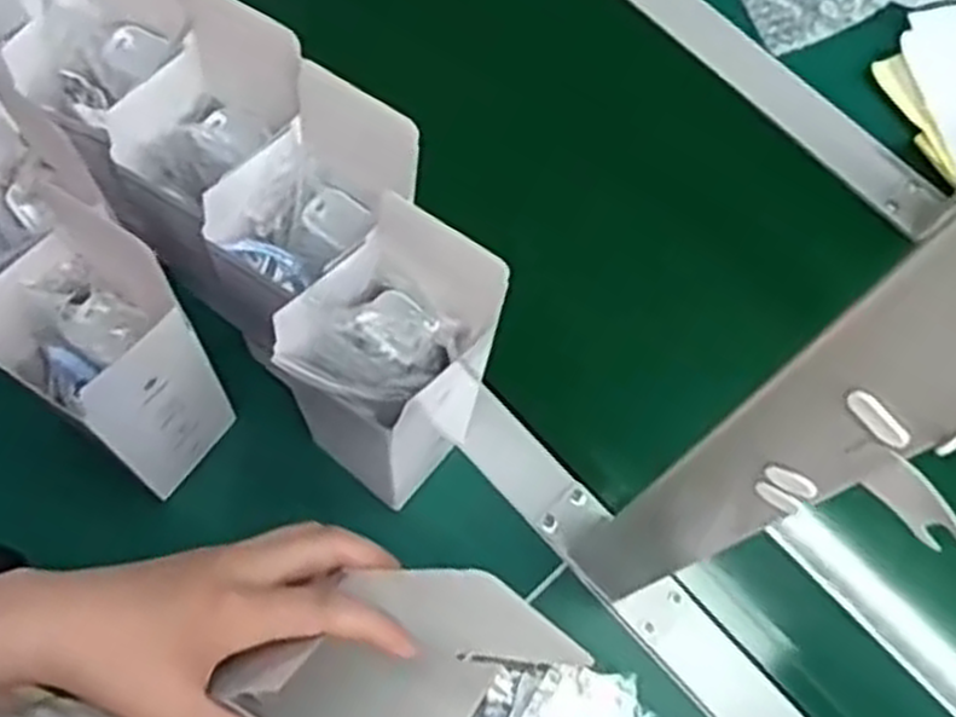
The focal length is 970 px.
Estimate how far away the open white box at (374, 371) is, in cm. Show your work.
Edges: (484, 249), (314, 443)
Actual size ~ 14.2 cm
Size in pixels = sqrt((484 - 314)**2 + (443 - 249)**2) = 258 px
Distance from the camera = focal length * actual size / size in pixels = 970 * 14.2 / 258 = 53.4 cm
